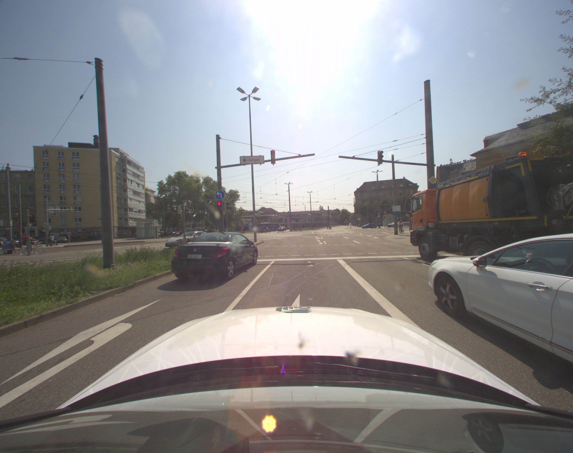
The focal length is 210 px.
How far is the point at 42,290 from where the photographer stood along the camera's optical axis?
4.78 m

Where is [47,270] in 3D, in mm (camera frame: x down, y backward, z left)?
(1280, -6115, 6931)

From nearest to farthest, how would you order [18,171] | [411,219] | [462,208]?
[462,208] < [411,219] < [18,171]

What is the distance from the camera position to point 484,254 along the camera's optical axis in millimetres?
3091

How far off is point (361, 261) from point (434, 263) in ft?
16.4

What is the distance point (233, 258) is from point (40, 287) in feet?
13.6

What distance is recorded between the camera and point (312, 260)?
9564mm

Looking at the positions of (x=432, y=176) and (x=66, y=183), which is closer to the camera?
(x=432, y=176)

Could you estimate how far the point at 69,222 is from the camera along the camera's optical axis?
52635mm

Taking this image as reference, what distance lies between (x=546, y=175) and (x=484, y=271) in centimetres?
547

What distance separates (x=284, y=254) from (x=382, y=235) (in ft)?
69.6

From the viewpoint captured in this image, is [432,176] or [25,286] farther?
[432,176]

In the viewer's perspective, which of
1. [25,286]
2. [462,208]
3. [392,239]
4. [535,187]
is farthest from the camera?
[392,239]

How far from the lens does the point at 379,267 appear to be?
776 centimetres

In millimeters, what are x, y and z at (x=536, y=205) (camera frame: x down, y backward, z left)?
(-521, -5727, -6565)

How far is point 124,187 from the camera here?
59.6 metres

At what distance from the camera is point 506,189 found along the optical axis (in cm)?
576

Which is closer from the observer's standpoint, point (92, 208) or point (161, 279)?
point (161, 279)

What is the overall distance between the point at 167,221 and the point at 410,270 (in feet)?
224

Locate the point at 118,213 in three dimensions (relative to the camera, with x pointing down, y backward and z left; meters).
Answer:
(-3.04, -57.74, 46.39)

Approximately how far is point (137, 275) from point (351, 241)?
58.5 ft

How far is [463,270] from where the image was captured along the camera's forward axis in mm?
3298

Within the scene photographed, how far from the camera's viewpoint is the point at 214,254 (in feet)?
19.7
